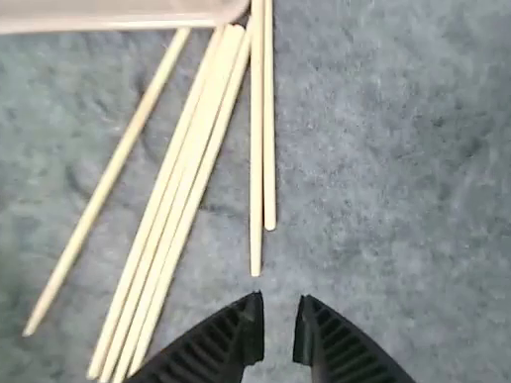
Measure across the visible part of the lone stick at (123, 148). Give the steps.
Physical size ≈ 18.3 cm
Edge pixels: (28, 334), (185, 30)
Size in pixels = √((185 - 28)² + (334 - 30)²) = 342 px
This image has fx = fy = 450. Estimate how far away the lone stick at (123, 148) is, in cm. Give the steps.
Distance from the camera = focal length · physical size / size in pixels = 450 · 18.3 / 342 = 24.1 cm
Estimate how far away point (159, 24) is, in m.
0.22
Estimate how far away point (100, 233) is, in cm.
23.7
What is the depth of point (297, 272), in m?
0.23
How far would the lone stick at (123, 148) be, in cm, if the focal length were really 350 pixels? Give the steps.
Distance from the camera = focal length · physical size / size in pixels = 350 · 18.3 / 342 = 18.7 cm
